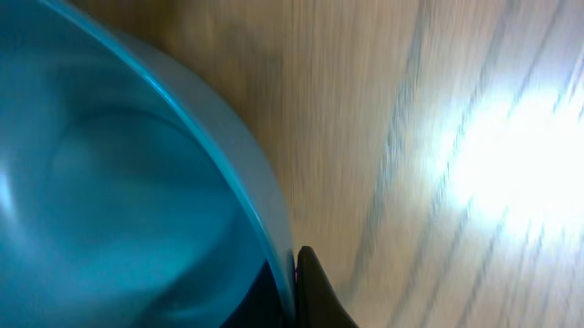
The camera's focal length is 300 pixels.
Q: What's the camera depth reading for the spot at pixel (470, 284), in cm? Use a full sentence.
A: Looking through the camera, the spot at pixel (470, 284) is about 12.7 cm away.
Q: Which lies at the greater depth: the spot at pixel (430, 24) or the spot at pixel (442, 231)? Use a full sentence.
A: Checking the spot at pixel (430, 24) against the spot at pixel (442, 231), the farther from the camera turns out to be the spot at pixel (442, 231).
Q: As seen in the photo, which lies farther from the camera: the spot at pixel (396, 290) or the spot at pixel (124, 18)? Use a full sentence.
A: Of the spot at pixel (396, 290) and the spot at pixel (124, 18), the one farther from the camera is the spot at pixel (396, 290).
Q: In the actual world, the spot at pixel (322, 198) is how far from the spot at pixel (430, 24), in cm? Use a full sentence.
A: A straight line from the spot at pixel (322, 198) to the spot at pixel (430, 24) would be 7.3 cm long.
